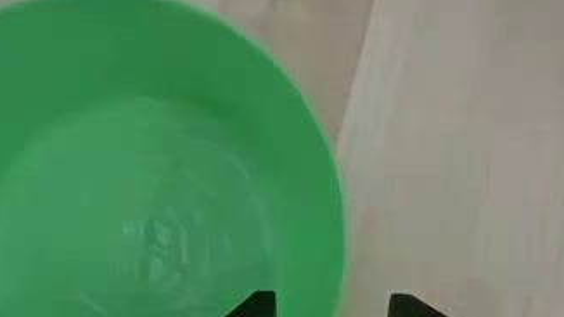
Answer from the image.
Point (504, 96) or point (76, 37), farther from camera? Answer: point (504, 96)
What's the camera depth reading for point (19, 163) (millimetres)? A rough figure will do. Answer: 170
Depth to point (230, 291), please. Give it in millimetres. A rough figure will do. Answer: 163
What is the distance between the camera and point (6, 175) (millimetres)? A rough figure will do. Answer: 168
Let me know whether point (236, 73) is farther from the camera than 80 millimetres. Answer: yes
